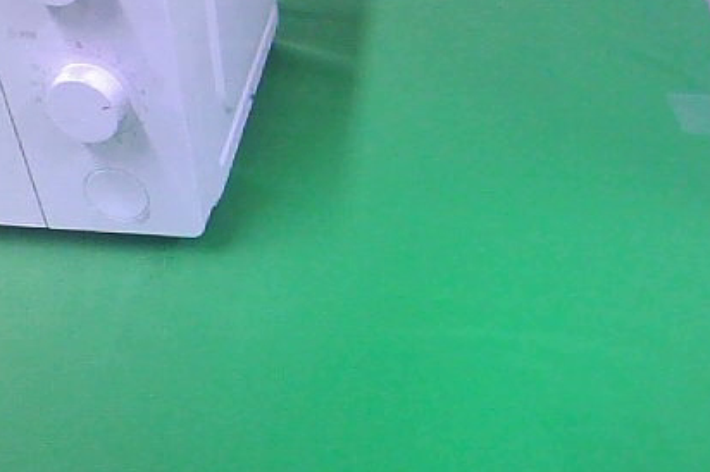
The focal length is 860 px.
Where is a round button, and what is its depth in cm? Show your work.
Position in the image: (87, 97)
Opposite edges: (70, 137), (102, 68)
Size in the image = √((102 − 70)² + (137 − 68)²) = 76 px
Real size ≈ 3.9 cm
Distance from the camera = focal length × real size ÷ size in the image = 860 × 3.9 ÷ 76 = 44.1 cm
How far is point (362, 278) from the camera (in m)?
0.516
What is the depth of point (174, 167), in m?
0.477
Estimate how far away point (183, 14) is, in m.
0.439
